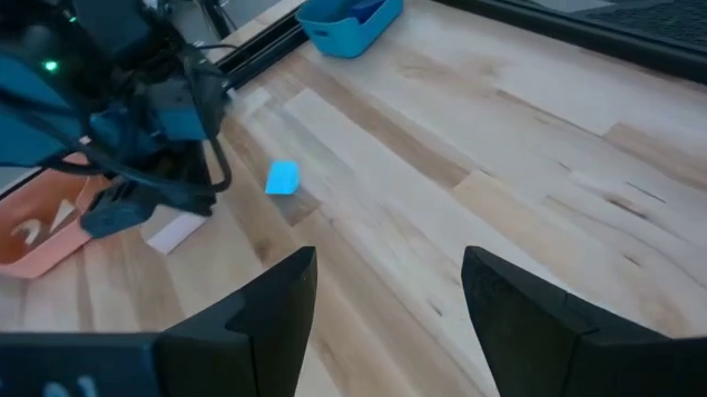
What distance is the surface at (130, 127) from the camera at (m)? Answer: 0.283 metres
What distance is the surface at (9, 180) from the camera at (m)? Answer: 0.567 metres
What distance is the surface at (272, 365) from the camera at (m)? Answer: 0.066 metres
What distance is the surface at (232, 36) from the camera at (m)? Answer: 0.665 metres
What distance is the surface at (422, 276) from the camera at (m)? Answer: 0.294 metres
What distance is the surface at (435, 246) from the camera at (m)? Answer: 0.306 metres
